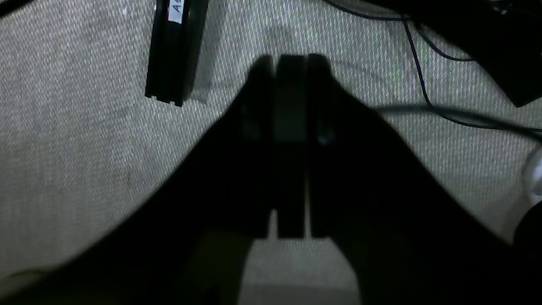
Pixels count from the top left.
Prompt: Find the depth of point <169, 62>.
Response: 63.7 cm, roughly.

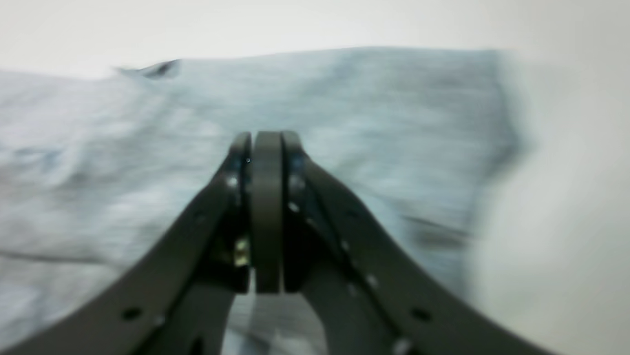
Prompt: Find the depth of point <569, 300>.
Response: 19.7 cm, roughly.

